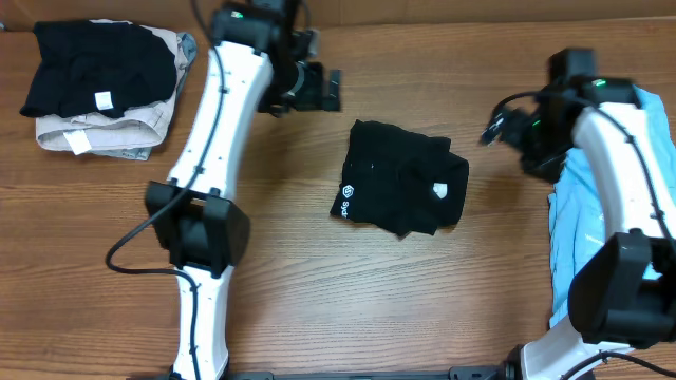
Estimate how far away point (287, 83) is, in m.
0.682
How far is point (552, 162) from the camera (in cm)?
74.2
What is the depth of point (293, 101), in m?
0.721
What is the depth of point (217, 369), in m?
0.665
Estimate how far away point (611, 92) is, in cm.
56.0
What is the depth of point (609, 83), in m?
0.569
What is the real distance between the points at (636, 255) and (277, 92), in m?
0.485
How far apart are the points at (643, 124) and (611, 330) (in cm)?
23.1
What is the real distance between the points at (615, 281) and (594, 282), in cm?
3.0
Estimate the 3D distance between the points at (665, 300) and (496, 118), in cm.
37.1
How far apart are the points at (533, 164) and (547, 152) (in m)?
0.037
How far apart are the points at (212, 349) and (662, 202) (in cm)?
55.3
